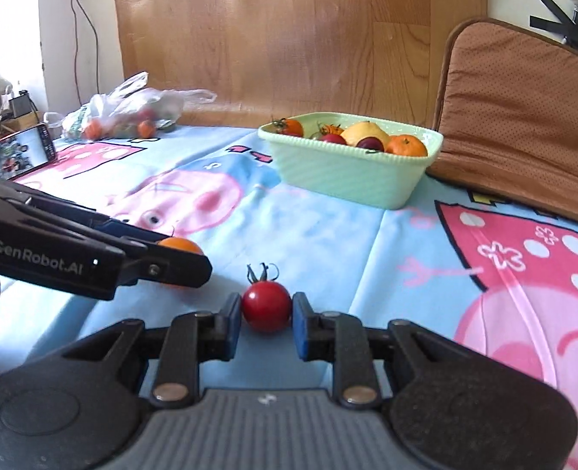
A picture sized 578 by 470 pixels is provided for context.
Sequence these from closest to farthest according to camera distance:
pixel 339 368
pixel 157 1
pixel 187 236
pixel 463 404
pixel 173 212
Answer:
pixel 463 404 < pixel 339 368 < pixel 187 236 < pixel 173 212 < pixel 157 1

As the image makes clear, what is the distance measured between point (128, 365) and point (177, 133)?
512 mm

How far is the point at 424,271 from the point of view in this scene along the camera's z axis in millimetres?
200

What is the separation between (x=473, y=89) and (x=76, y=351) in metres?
0.51

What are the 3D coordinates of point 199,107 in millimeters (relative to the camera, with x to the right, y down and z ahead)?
(-167, -241, 557)

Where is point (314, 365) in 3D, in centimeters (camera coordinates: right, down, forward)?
(1.3, 6.2, 14.3)

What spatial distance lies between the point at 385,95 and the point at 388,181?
0.28 meters

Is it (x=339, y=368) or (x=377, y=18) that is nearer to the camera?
(x=339, y=368)

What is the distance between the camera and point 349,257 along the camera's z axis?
212mm

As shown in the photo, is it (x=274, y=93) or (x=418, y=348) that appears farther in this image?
(x=274, y=93)

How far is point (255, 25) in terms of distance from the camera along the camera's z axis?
18.18 inches

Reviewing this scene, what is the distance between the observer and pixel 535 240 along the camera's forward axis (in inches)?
9.02

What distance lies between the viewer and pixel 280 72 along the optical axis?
19.66 inches

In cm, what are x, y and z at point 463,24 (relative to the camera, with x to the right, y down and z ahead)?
(25.7, -29.3, 33.3)

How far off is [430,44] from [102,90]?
768 millimetres

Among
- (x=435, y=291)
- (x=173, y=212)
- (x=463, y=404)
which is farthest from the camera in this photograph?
(x=173, y=212)

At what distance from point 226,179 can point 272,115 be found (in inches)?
10.92

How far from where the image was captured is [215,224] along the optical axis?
24.8cm

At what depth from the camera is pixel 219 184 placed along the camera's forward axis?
1.012ft

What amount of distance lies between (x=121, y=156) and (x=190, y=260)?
13.36 inches

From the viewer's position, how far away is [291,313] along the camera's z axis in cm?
13.7

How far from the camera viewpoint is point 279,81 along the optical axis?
1.670 feet

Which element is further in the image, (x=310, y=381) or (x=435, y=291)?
(x=435, y=291)
